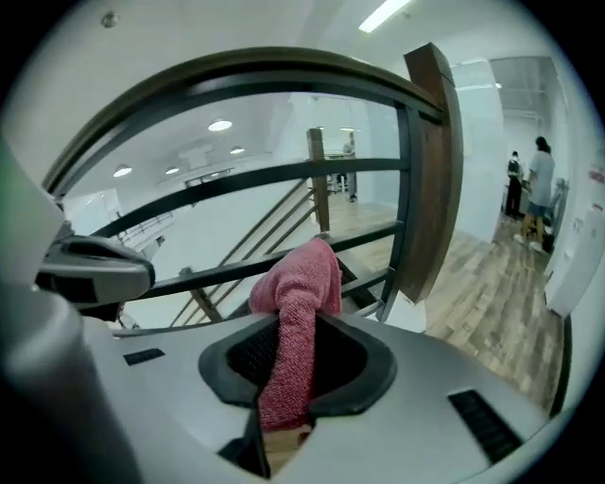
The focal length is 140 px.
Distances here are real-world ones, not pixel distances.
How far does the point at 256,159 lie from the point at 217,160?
187.8 centimetres

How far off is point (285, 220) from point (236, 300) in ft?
5.019

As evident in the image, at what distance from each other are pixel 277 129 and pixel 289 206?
11.150ft

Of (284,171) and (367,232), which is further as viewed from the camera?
(367,232)

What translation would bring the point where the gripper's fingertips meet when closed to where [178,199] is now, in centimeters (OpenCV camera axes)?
(-22.0, -12.8, 11.3)

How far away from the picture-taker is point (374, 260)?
1.275 meters

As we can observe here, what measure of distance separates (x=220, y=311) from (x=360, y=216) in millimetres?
3035

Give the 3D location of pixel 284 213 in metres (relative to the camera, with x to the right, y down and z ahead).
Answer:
(-0.187, -0.342, 1.824)

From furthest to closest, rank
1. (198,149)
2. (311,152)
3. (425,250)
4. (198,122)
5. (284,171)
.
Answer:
(198,149), (198,122), (311,152), (425,250), (284,171)

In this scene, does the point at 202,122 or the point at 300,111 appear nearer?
the point at 300,111

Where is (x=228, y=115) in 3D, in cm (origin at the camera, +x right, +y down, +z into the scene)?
(-233.2, -412.2, 360.7)

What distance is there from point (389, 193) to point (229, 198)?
3.148 metres

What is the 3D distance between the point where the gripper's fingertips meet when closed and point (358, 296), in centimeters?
119.9

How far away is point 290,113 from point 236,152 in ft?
13.592

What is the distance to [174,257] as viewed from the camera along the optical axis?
1.702 m

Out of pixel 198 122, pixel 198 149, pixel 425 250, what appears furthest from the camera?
pixel 198 149

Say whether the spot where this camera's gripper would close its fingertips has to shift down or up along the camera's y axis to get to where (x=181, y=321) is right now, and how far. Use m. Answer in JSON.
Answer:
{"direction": "down", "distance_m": 1.550}

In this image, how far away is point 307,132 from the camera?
147.8 centimetres

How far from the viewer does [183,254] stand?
5.660ft

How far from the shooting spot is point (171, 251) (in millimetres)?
1665

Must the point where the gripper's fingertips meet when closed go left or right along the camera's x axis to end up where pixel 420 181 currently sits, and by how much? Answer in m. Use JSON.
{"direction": "right", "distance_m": 0.375}

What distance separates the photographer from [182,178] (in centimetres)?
606.5

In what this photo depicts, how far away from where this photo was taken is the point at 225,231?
1.752 meters

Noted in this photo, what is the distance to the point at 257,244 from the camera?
1.892m

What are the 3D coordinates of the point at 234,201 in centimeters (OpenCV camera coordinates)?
(-78.0, -46.5, 165.2)

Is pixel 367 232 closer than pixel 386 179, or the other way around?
pixel 367 232

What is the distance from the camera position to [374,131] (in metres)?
2.568
